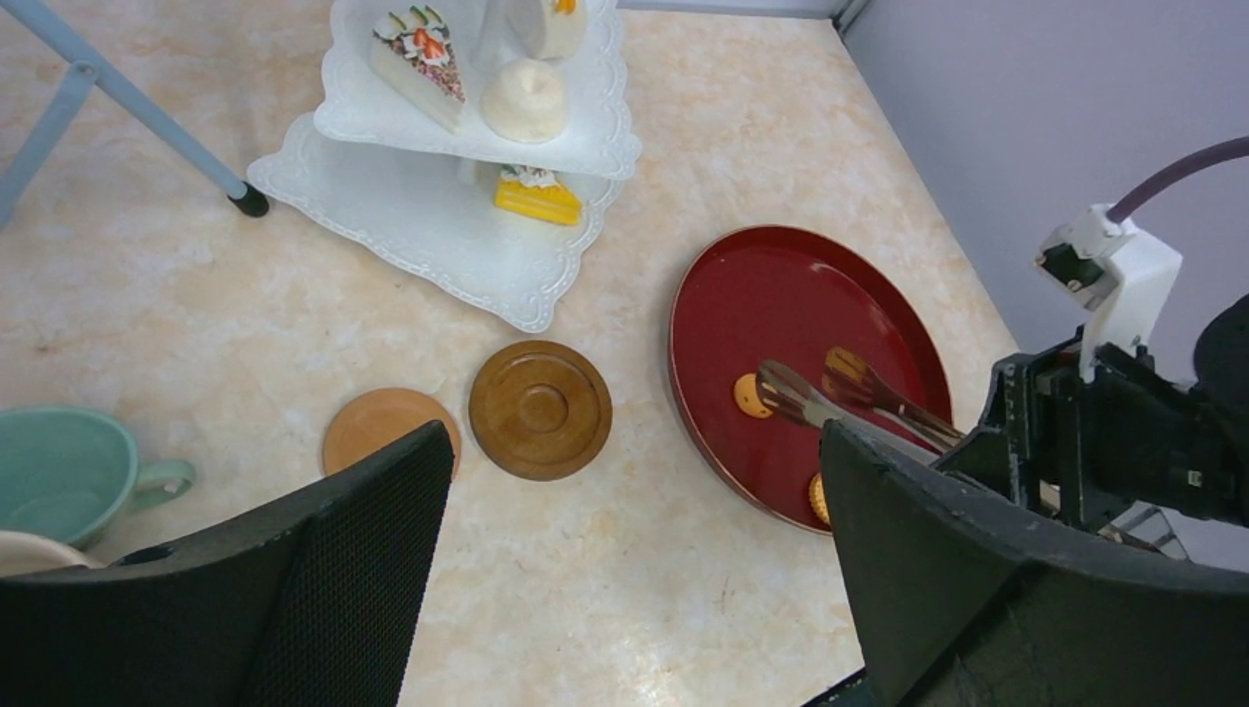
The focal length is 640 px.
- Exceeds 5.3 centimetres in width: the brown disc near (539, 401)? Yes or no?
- Yes
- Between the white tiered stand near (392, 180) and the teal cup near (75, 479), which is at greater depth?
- The farther one is the white tiered stand.
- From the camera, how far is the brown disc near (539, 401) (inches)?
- Looks like 19.3 inches.
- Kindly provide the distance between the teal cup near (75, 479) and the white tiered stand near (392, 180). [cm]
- They're about 29.2 centimetres apart.
